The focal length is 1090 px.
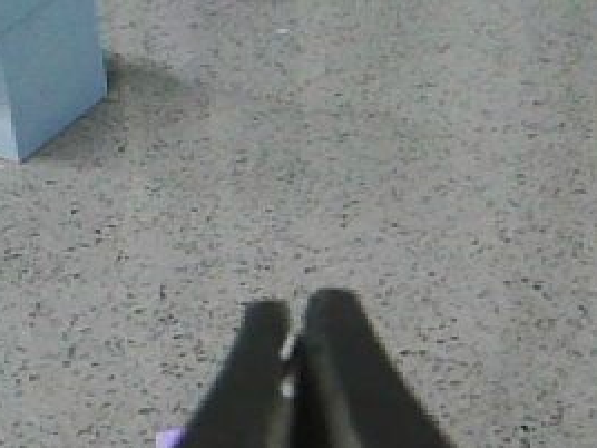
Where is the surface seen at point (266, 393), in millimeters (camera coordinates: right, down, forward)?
(-3, 14, 94)

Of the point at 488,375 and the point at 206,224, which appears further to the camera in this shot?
the point at 206,224

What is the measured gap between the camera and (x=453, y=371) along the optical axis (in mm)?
362

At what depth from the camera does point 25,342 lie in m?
0.38

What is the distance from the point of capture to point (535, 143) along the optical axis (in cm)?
45.8

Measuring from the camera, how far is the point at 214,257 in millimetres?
406

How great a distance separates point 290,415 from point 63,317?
301mm

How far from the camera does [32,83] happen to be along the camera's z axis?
0.44 m

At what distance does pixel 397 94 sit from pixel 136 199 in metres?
0.13

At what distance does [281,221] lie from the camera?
421 mm

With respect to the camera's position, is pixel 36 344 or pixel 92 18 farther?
pixel 92 18

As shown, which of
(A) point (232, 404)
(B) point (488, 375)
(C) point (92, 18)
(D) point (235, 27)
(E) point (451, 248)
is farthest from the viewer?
(D) point (235, 27)

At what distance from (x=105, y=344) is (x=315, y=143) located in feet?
0.44

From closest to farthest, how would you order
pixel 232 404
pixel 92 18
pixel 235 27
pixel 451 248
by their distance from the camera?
pixel 232 404, pixel 451 248, pixel 92 18, pixel 235 27

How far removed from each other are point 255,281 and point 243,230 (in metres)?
0.03

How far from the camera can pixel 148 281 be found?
0.40m

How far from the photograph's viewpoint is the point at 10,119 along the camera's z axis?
439 mm

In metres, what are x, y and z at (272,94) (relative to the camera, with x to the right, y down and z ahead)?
(-0.012, -0.058, 0.490)

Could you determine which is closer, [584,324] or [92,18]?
[584,324]

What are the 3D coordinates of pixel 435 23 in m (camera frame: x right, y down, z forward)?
(0.068, -0.099, 0.539)

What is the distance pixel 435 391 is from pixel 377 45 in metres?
0.22

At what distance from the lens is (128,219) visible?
424 mm

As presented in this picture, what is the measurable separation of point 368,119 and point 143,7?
15.3 cm
